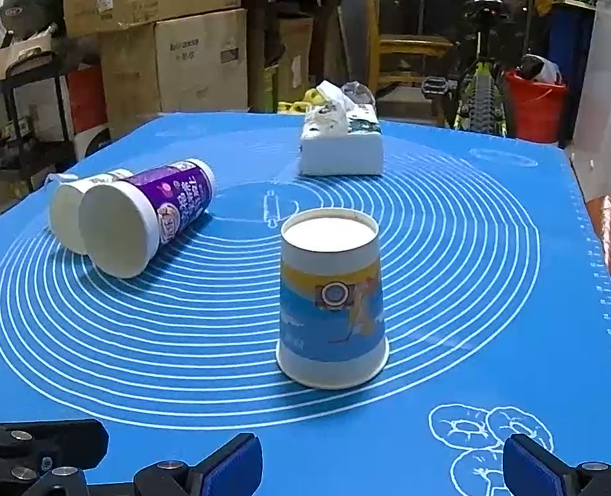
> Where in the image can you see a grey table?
I can't find the grey table in this picture.
